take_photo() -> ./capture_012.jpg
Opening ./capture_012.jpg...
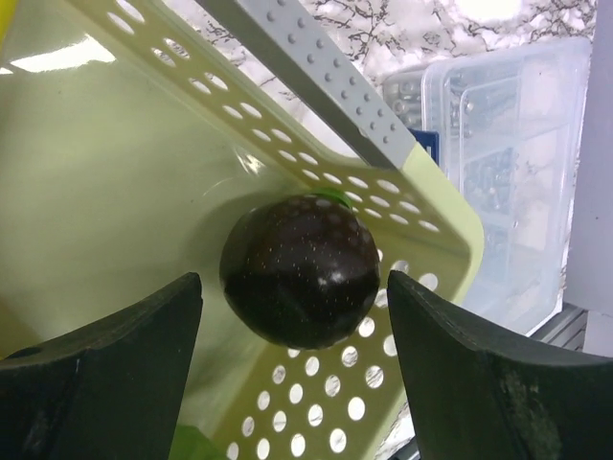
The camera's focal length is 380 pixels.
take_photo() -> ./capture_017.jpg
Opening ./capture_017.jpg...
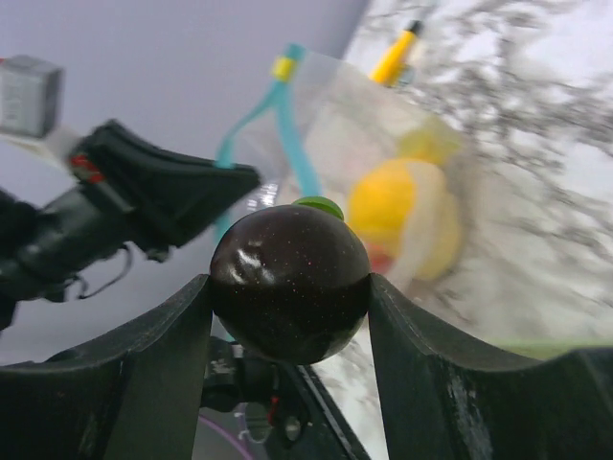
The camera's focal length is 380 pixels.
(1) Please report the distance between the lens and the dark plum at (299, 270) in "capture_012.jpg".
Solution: 13.4 cm
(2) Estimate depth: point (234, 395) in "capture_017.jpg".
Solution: 50.4 cm
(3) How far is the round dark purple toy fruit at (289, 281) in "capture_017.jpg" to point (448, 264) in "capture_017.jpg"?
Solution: 26.9 cm
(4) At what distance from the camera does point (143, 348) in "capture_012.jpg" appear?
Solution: 9.6 cm
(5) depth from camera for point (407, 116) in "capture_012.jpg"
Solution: 20.0 cm
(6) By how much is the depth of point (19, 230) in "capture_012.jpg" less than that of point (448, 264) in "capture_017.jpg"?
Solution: 22.7 cm
